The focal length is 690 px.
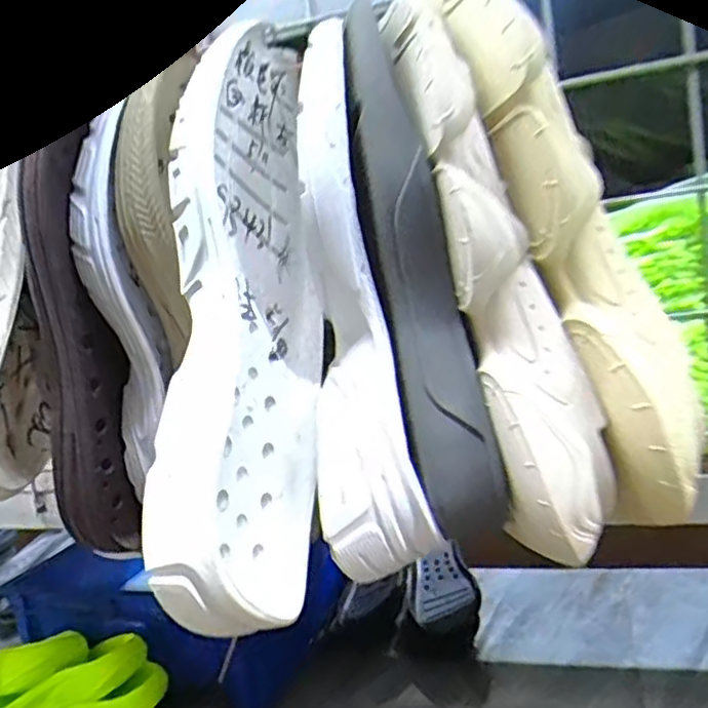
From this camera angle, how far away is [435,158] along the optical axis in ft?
1.03

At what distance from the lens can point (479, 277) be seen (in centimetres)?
31.6

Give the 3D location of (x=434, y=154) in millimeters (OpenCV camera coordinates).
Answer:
(37, -91, 315)

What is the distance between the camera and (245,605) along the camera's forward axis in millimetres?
279

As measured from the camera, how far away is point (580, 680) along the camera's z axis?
0.81 meters

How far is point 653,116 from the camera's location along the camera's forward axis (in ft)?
1.47

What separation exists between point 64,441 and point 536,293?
0.25 m

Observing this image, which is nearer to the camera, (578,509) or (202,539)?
(202,539)

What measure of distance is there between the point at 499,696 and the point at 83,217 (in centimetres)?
74.1

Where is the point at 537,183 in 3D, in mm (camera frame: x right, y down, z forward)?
(83, -77, 312)

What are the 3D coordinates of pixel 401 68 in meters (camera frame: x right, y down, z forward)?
(0.023, -0.138, 0.335)

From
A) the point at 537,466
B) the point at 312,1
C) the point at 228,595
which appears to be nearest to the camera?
the point at 228,595

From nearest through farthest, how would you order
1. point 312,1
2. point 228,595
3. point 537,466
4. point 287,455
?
1. point 228,595
2. point 537,466
3. point 287,455
4. point 312,1

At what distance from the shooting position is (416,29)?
32.2 centimetres

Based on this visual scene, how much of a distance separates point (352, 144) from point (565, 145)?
0.10 meters

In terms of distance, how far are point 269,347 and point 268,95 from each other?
0.460ft

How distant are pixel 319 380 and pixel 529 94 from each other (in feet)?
0.55

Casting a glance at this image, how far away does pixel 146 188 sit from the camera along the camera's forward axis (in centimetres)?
34.2

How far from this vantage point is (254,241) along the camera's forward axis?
1.187ft

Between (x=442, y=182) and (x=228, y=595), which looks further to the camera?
(x=442, y=182)

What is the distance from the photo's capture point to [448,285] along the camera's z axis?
1.088ft

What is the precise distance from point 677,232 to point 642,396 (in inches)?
5.05
